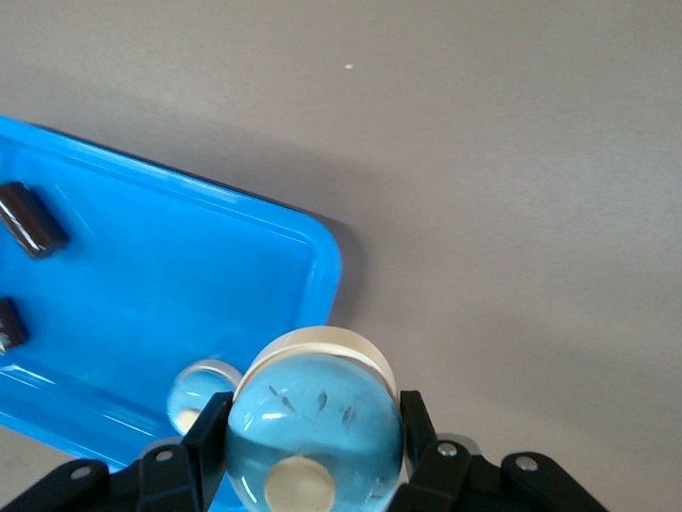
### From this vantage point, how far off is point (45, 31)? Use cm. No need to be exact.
32cm

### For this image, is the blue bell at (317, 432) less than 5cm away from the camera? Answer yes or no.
No

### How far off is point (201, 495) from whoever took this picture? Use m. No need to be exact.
0.12m

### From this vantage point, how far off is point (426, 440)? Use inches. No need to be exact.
5in

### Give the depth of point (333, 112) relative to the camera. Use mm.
291mm

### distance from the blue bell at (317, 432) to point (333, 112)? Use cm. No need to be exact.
23cm

